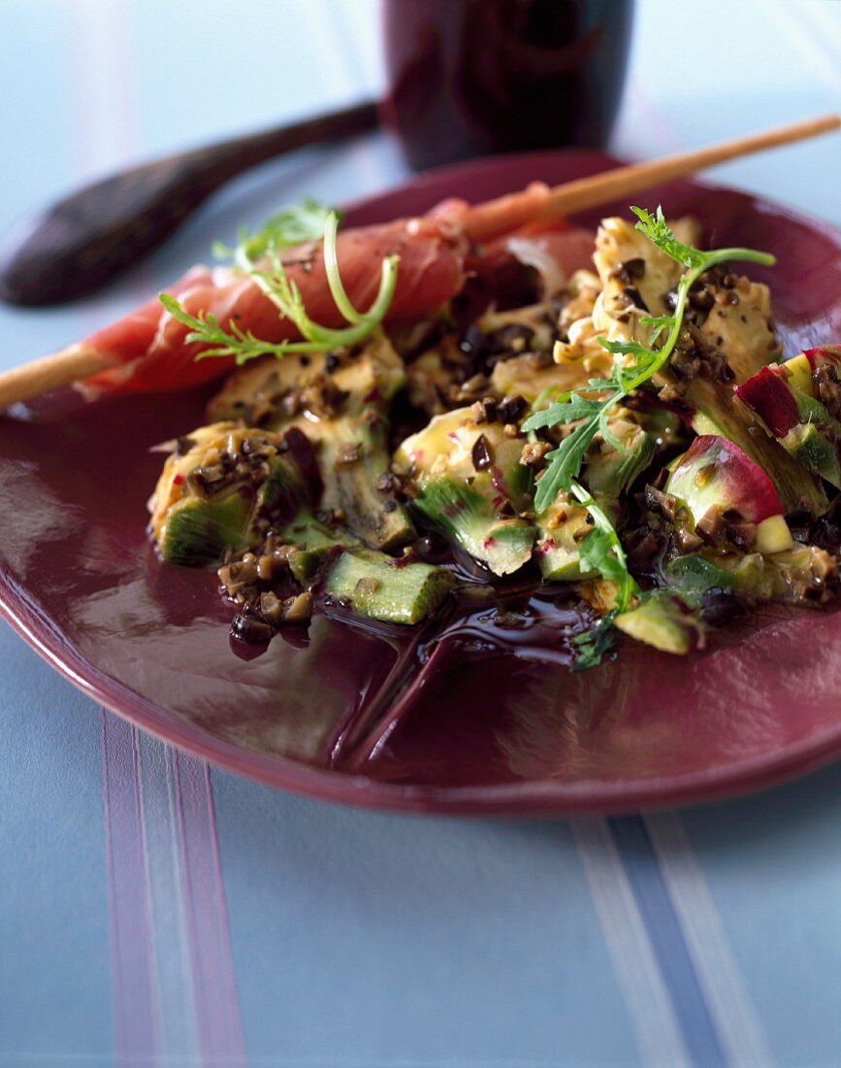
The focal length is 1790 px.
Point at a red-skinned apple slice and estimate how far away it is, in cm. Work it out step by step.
Position in the image: (729, 489)
Endpoints: (683, 454), (791, 537)
Apparent size = √((791 − 683)² + (537 − 454)²) = 136 px
Physical size ≈ 3.3 cm
Distance from the camera = focal length × physical size ÷ apparent size = 1790 × 3.3 ÷ 136 = 43.4 cm
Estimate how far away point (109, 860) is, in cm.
41.6
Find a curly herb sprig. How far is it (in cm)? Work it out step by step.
Position in the image: (624, 363)
Endpoints: (535, 509), (698, 250)
Apparent size = √((698 − 535)² + (509 − 250)²) = 306 px
Physical size ≈ 7.5 cm
Distance from the camera = focal length × physical size ÷ apparent size = 1790 × 7.5 ÷ 306 = 43.9 cm
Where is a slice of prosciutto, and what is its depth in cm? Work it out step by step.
Position in the image: (304, 265)
Endpoints: (85, 381), (589, 235)
Apparent size = √((589 − 85)² + (381 − 235)²) = 525 px
Physical size ≈ 15.3 cm
Distance from the camera = focal length × physical size ÷ apparent size = 1790 × 15.3 ÷ 525 = 52.2 cm
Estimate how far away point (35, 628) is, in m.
0.43
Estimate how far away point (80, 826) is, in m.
0.42
